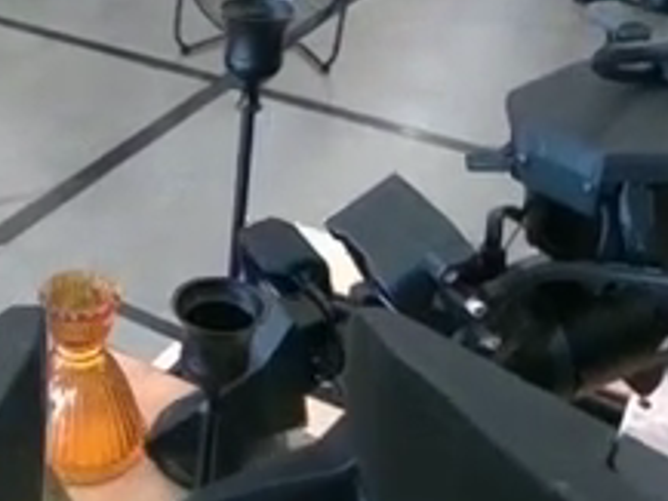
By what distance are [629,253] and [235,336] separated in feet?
0.492

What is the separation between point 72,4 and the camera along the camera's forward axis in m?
3.629

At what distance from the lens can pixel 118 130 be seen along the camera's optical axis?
286.9cm

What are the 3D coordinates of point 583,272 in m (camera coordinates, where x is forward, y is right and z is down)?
(0.386, 0.085, 0.007)

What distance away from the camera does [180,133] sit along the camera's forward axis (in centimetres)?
290.4

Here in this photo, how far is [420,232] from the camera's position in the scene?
0.378 metres

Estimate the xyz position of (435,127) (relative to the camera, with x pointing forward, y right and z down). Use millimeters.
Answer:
(3200, 293, -385)

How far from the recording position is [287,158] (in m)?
2.896

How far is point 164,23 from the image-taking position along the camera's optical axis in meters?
3.580

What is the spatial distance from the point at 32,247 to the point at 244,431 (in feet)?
6.688

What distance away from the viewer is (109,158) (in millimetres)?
2722

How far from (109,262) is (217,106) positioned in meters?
0.925

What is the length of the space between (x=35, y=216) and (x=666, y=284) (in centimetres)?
222.6

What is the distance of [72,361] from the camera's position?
1.544 ft

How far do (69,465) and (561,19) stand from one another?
3.946m

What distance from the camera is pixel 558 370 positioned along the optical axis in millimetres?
392

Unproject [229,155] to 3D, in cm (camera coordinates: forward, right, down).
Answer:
(284.5, -30.5, -27.3)
